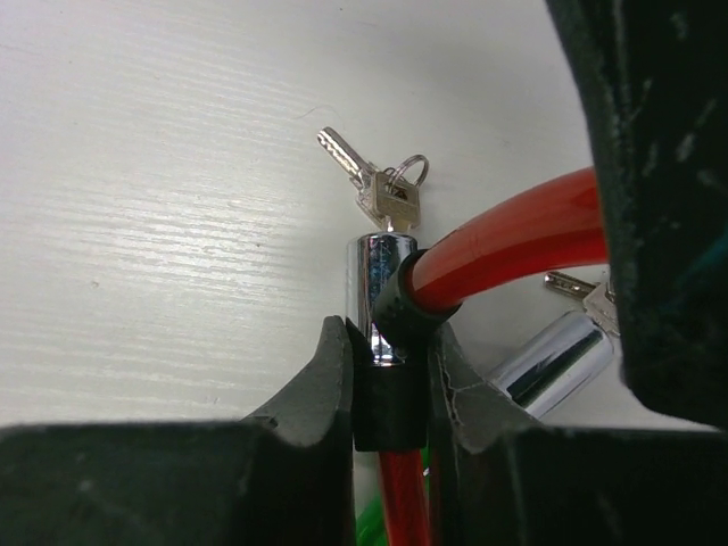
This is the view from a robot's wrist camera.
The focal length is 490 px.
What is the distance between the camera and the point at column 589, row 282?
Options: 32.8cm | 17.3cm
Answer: 17.3cm
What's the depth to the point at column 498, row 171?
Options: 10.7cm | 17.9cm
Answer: 17.9cm
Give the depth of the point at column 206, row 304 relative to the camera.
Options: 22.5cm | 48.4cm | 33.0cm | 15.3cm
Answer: 15.3cm
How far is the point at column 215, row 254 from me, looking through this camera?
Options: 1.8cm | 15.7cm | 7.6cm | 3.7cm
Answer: 15.7cm
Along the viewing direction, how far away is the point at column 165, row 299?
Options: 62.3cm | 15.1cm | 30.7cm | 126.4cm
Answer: 15.1cm
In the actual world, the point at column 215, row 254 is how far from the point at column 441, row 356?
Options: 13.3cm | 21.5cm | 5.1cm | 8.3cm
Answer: 8.3cm
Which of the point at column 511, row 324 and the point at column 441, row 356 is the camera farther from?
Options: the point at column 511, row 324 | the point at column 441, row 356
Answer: the point at column 511, row 324
